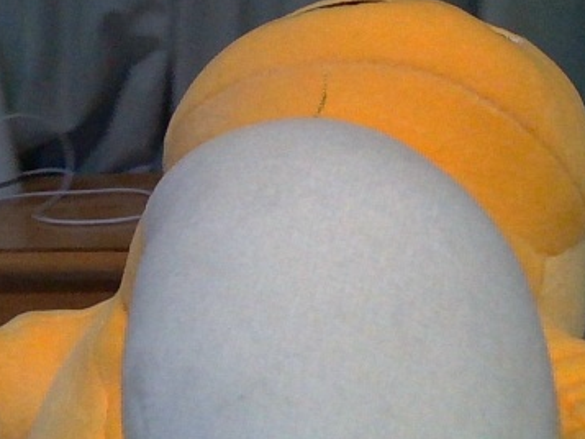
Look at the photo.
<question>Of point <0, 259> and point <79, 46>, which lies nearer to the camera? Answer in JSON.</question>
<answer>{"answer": "point <0, 259>"}</answer>
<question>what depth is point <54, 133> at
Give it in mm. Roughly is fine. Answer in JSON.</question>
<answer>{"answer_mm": 979}</answer>
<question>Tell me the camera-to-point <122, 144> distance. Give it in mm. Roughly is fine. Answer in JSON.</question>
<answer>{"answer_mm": 984}</answer>
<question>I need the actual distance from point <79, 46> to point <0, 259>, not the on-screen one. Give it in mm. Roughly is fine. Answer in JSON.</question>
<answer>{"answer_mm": 397}</answer>
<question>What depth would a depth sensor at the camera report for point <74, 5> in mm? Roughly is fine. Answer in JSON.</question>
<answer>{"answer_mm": 928}</answer>
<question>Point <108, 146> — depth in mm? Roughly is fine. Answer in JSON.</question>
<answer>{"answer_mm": 992}</answer>
